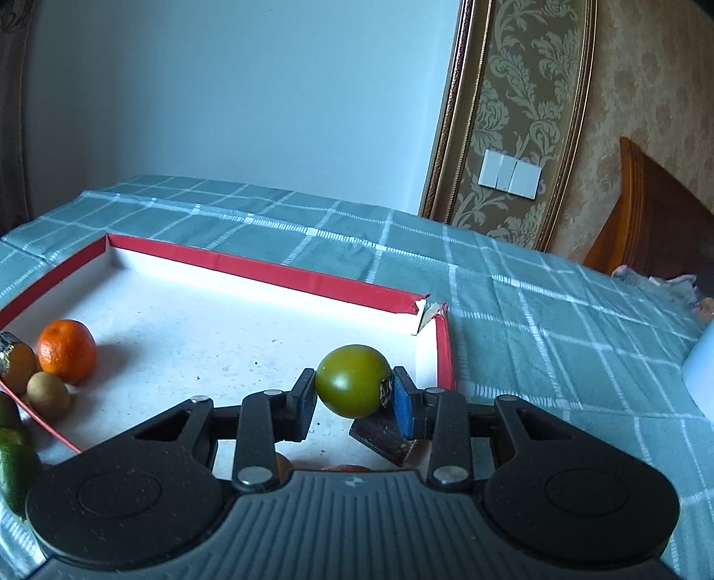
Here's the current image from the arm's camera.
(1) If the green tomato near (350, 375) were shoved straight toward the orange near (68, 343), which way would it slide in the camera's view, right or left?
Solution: left
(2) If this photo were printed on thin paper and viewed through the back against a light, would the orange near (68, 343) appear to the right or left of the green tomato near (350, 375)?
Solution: right
